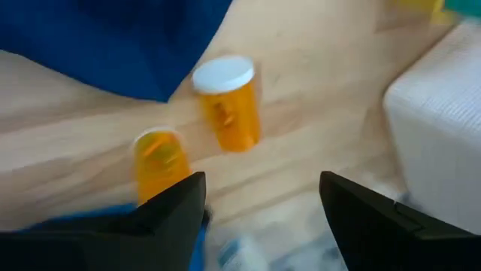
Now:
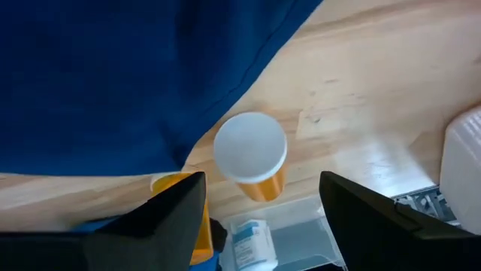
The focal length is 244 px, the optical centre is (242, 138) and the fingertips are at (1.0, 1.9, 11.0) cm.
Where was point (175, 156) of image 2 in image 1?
[160, 87]
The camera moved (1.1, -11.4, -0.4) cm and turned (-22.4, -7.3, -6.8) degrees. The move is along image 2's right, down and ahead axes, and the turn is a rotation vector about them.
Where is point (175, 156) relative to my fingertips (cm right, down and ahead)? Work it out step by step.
Same point in image 1: (160, 87)
Lens distortion: small
Without the rotation = (160, 87) rotated by (22.4, 7.3, 6.8) degrees = (196, -33)
Disparity in y = -33 - 156 = -189 px
Pixels from centre = -33 - 138 = -171 px
Depth = (focal length * move down - pixels from centre * move ahead) / disparity = (244 * (-11.4) - (-171) * (-0.4)) / (-189) = (-2781.6 - 68.4) / (-189) = -2850 / (-189) = 15.1 cm
Right of the camera = (x - centre x) * depth / focal length = (175 - 242) * 15.1 / 244 = -4.1 cm
Down from the camera = (y - centre y) * depth / focal length = (156 - 138) * 15.1 / 244 = 1.1 cm
From the fingertips = (right, down, depth) - fingertips = (-4.1, 1.1, 15.1) - (1.0, 1.9, 11.0) = (-5.1, -0.8, 4.1) cm
Between the fingers? no
